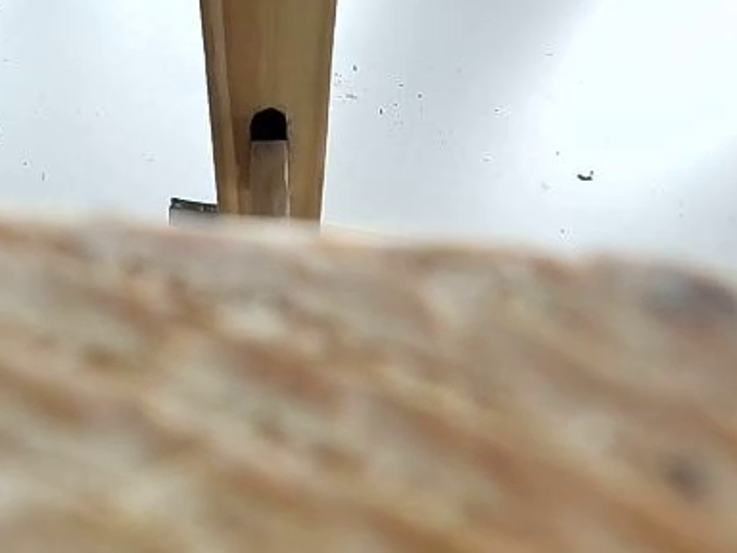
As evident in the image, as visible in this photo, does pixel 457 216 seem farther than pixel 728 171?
No

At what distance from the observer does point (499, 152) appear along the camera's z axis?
1.344ft

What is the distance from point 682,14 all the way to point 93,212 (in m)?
0.55

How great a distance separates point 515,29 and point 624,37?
0.338 ft

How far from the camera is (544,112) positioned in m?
0.45

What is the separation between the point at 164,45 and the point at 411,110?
171mm

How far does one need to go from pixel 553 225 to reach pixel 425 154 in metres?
0.09

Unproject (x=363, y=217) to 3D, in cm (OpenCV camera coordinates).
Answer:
(-0.4, -3.4, 34.5)

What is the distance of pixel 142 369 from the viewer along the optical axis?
0.14 m

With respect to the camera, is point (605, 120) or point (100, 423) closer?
point (100, 423)

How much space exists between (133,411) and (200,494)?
27mm

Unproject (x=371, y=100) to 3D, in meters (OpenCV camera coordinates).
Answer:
(0.001, -0.118, 0.401)

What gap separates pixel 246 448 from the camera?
0.13m

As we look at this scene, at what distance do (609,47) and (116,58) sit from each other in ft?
1.28

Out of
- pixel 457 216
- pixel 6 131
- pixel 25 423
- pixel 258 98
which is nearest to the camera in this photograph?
pixel 25 423

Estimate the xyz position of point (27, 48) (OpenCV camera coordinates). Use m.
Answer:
(-0.209, -0.141, 0.336)

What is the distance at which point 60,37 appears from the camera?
34.9 cm

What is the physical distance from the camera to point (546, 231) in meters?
0.38

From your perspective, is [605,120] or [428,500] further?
[605,120]

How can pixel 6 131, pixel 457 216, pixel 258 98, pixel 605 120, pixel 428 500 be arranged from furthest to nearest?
pixel 605 120
pixel 457 216
pixel 6 131
pixel 258 98
pixel 428 500

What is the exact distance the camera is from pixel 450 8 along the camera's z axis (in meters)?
0.49

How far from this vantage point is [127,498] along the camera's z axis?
109 mm

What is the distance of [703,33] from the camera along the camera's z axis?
571 mm
